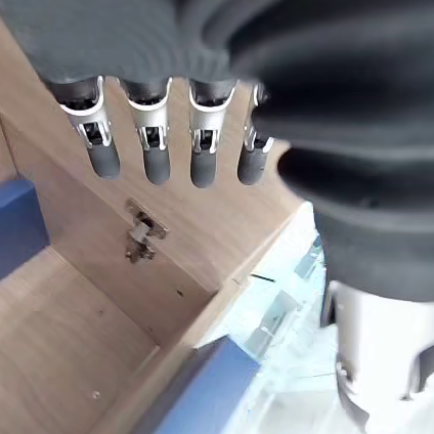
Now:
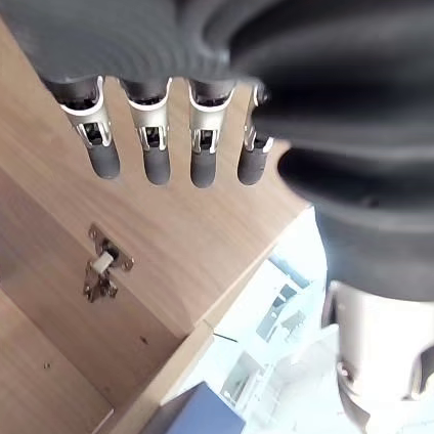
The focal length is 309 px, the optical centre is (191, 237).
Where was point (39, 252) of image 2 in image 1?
[84, 220]
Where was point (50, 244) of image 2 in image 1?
[93, 214]
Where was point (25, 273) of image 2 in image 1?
[73, 237]
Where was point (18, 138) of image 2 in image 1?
[57, 124]
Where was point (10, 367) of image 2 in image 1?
[70, 314]
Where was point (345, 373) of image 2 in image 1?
on the gripper
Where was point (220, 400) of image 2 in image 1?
[243, 345]
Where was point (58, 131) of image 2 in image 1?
hidden
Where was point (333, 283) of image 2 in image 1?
on the gripper
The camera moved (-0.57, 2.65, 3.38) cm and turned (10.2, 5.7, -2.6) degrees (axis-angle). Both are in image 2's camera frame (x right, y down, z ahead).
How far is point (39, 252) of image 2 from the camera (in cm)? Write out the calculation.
Same point in image 1: (84, 220)
Lens distortion: small
With the camera's turn undone = (84, 220) rotated by (-10.2, -5.7, 2.6) degrees = (47, 270)
Shift in y = 270 - 252 = 18 px
Pixels from centre = 270 - 237 = 33 px
Depth = (focal length * move down - pixels from centre * move ahead) / shift = (309 * 2.65 - 33 * 3.38) / 18 = (818.85 - 111.54) / 18 = 707.31 / 18 = 39.3 cm
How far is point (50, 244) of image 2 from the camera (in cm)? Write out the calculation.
Same point in image 1: (93, 214)
Lens distortion: small
With the camera's turn undone = (93, 214) rotated by (-10.2, -5.7, 2.6) degrees = (58, 264)
Shift in y = 264 - 244 = 20 px
Pixels from centre = 264 - 237 = 27 px
Depth = (focal length * move down - pixels from centre * move ahead) / shift = (309 * 2.65 - 27 * 3.38) / 20 = (818.85 - 91.26) / 20 = 727.59 / 20 = 36.4 cm
